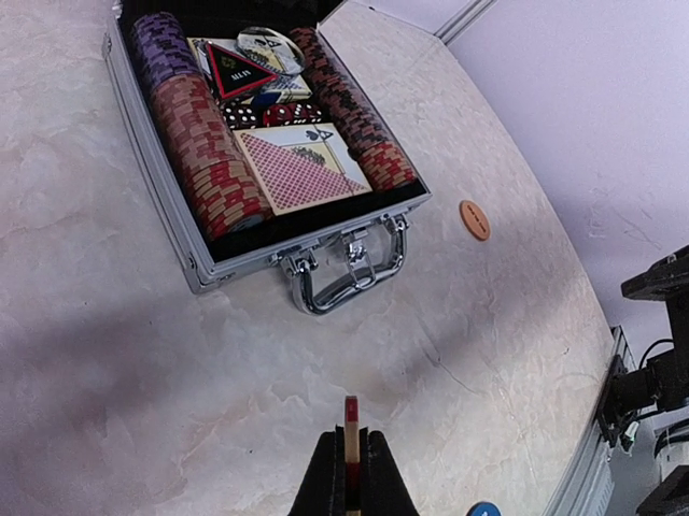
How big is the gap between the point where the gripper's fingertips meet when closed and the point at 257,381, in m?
0.109

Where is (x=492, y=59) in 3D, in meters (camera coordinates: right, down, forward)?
(0.316, -0.429, 0.702)

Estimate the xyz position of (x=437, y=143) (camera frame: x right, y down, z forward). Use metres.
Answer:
(0.110, -0.138, 0.435)

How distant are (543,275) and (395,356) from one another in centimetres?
31.7

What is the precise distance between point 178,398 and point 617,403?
22.67 inches

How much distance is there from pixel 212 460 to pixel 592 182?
745 mm

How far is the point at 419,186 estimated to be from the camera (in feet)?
0.991

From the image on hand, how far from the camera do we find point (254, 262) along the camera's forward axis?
189 mm

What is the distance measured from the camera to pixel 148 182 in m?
0.197

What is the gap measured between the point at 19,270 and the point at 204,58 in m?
0.175

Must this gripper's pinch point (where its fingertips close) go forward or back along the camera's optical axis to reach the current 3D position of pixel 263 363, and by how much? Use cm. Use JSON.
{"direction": "forward", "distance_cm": 10.3}

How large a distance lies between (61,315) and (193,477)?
98 mm

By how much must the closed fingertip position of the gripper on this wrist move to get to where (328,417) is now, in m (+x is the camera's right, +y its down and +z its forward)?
(-0.011, 0.040, 0.111)

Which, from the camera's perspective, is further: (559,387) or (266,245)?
(559,387)

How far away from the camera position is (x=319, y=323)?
230 mm

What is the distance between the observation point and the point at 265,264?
21.0 centimetres

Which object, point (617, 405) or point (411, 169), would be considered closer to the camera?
point (411, 169)

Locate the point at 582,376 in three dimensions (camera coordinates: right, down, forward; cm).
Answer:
(32.0, 16.0, 42.7)

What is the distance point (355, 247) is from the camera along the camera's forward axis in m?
0.244

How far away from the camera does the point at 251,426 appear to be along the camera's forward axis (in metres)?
0.178

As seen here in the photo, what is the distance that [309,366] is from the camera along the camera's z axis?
213mm

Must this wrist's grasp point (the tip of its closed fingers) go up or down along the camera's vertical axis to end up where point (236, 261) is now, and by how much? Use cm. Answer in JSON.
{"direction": "up", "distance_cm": 4.9}

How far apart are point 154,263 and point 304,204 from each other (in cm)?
9.6

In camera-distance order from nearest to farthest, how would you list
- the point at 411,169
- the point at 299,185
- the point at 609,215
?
the point at 299,185 < the point at 411,169 < the point at 609,215

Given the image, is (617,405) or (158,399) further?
(617,405)

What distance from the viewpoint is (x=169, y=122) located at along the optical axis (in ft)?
0.606

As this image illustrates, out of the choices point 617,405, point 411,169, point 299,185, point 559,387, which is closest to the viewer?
point 299,185
